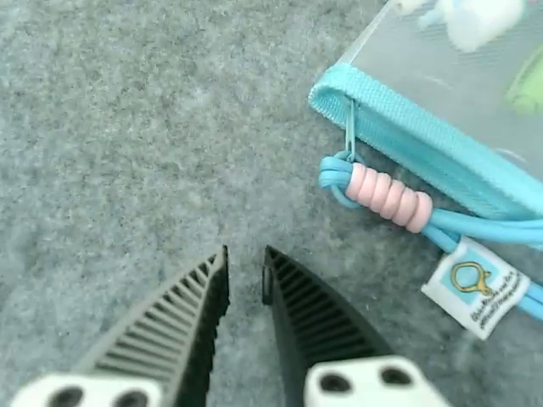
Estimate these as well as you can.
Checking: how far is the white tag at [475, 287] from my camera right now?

approximately 5.7 inches

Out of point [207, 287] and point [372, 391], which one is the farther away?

point [207, 287]

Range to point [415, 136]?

approximately 5.5 inches

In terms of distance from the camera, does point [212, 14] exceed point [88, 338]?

yes

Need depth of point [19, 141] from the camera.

approximately 6.6 inches

